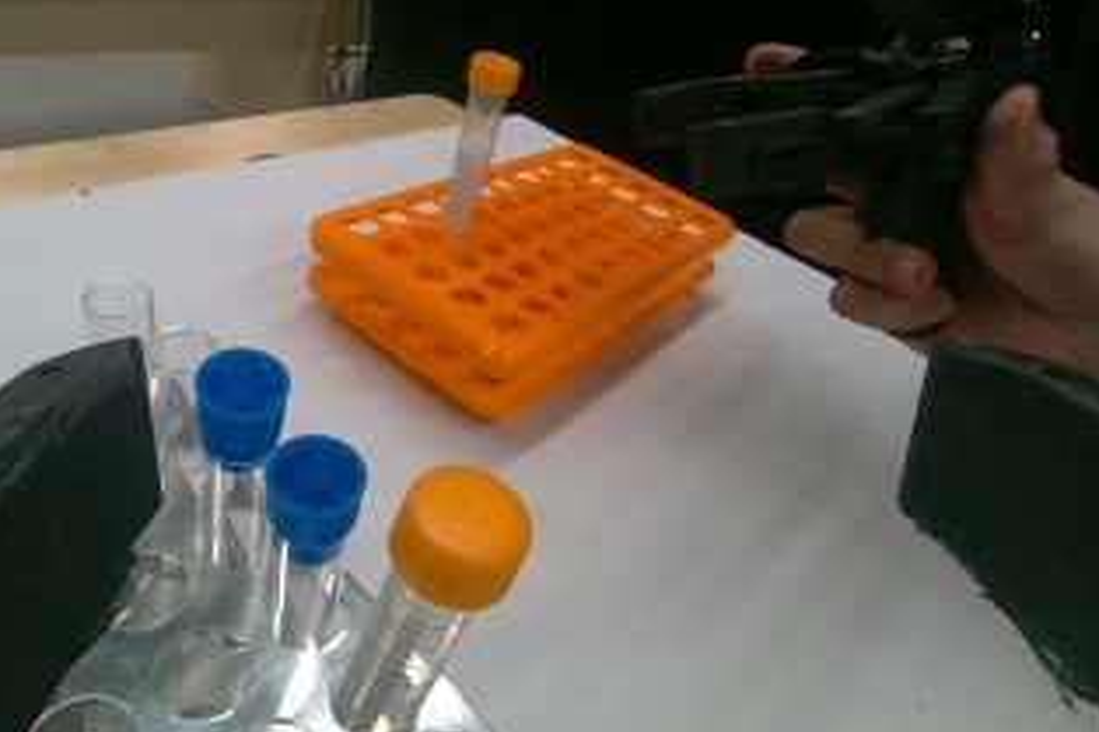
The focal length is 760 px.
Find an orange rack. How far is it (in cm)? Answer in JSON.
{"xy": [495, 306], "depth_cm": 32.3}
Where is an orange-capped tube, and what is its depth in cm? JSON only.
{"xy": [460, 530], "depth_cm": 11.4}
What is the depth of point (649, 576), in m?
0.288
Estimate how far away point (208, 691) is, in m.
0.143
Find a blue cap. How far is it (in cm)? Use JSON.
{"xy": [316, 467], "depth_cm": 12.7}
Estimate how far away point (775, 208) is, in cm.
109.9
